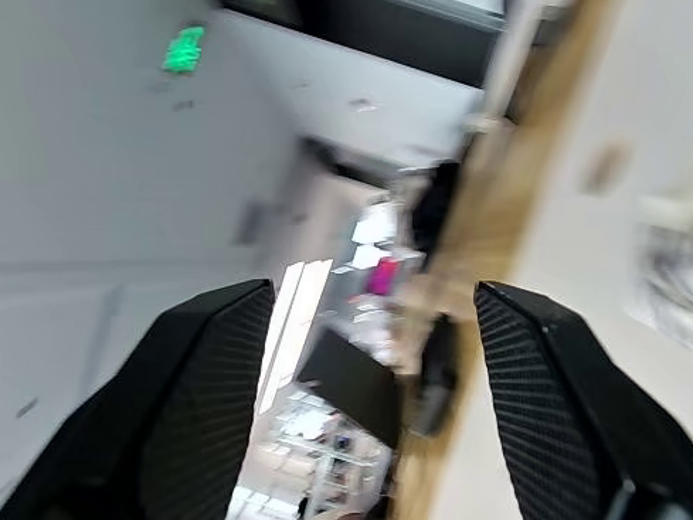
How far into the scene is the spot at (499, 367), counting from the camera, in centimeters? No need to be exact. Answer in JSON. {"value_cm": 9}
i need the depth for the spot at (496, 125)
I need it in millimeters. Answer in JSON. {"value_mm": 725}
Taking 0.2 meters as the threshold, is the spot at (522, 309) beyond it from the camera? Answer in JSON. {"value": false}
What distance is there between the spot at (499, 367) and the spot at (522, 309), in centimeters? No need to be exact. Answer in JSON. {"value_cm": 2}
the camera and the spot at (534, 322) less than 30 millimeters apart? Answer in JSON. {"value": false}
